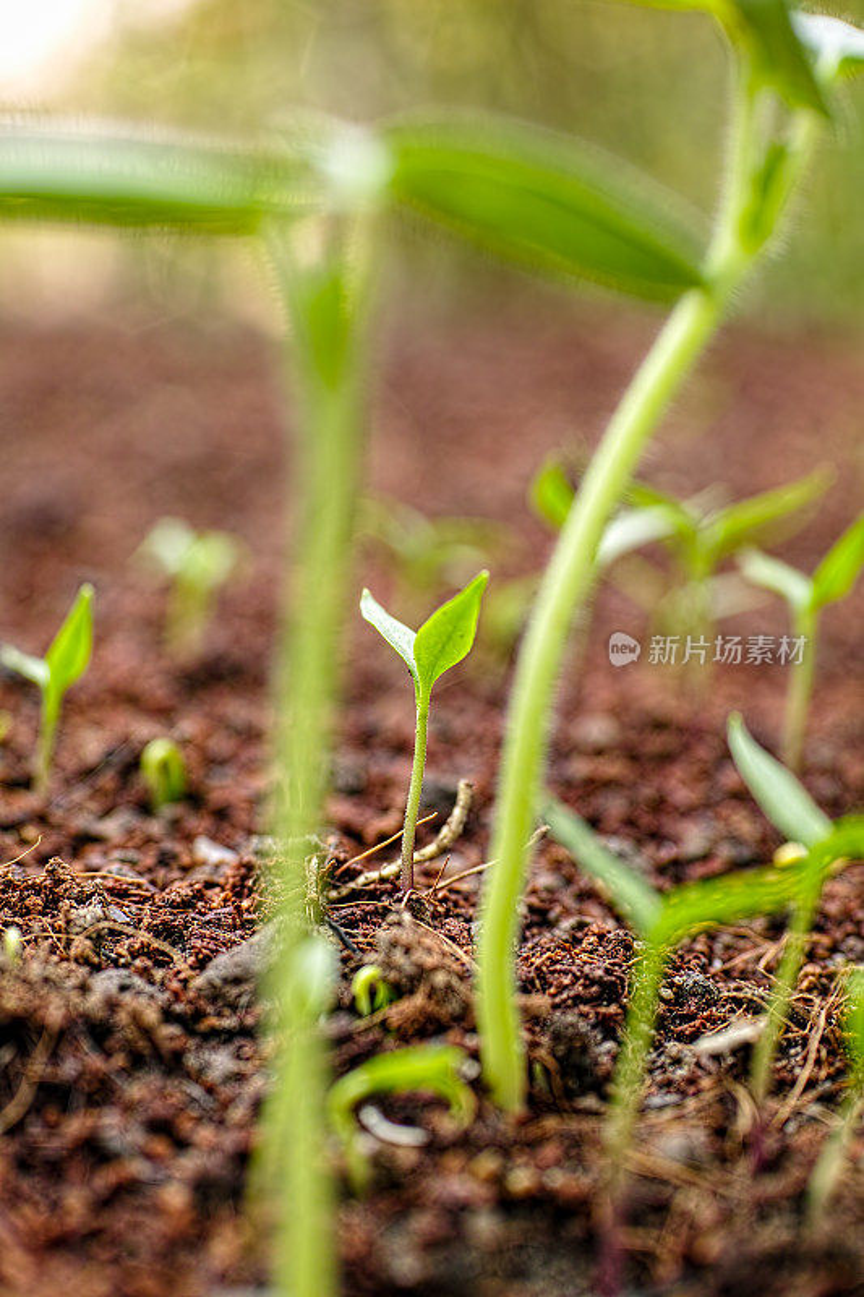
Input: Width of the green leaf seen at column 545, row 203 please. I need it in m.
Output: 0.009m
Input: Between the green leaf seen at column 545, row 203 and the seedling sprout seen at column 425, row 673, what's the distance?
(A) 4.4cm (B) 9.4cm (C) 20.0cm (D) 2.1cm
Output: A
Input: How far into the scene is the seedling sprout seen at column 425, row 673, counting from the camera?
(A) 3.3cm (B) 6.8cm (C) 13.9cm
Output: C
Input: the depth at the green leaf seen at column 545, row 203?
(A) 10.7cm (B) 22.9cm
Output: A
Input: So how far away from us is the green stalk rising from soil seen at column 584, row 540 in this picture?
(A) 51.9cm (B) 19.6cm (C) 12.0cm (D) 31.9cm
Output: C
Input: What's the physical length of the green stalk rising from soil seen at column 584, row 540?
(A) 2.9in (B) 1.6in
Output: A
